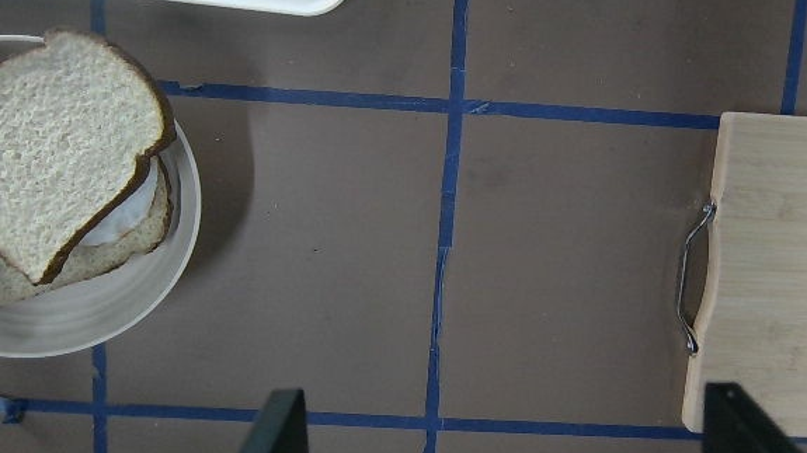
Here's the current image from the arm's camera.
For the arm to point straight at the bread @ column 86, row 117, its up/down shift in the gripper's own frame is 0.06 m up.
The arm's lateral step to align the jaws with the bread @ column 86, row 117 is 0.22 m left.
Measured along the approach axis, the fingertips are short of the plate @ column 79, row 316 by 0.28 m.
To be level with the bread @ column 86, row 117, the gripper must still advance 0.21 m.
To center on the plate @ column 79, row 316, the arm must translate left.
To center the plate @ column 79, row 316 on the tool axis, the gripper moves 0.27 m left and 0.08 m down.
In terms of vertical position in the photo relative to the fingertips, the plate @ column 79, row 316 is further up.
